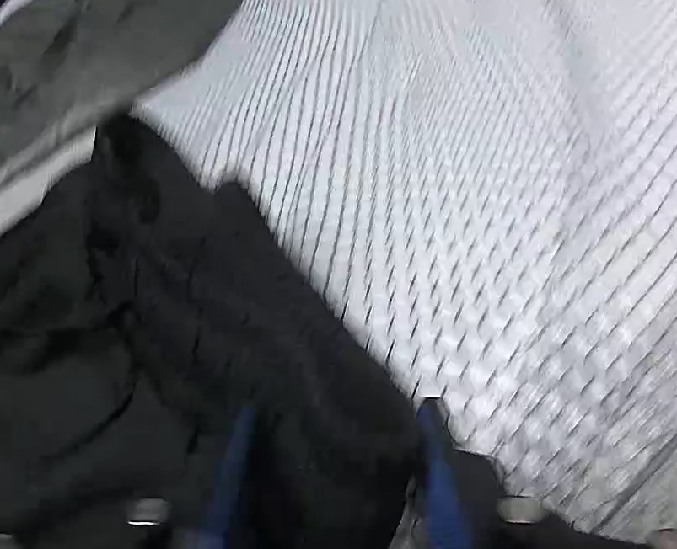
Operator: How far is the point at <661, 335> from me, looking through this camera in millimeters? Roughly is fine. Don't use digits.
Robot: One hundred thirty-four millimetres
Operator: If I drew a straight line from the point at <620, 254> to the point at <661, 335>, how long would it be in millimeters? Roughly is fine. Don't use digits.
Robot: Thirty-three millimetres
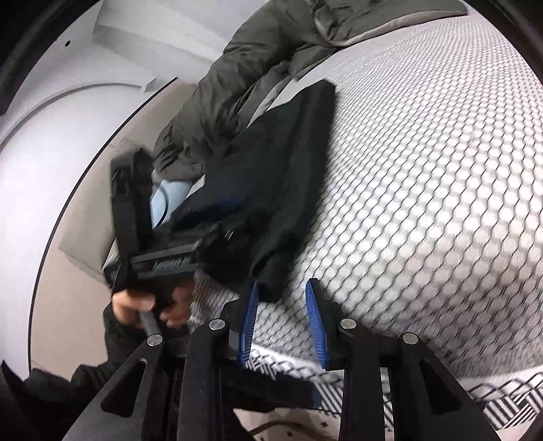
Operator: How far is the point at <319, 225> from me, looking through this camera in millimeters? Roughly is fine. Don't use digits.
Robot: One hundred seventy-one millimetres
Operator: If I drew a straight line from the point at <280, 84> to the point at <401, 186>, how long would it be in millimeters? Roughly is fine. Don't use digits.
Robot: Seven hundred sixty millimetres
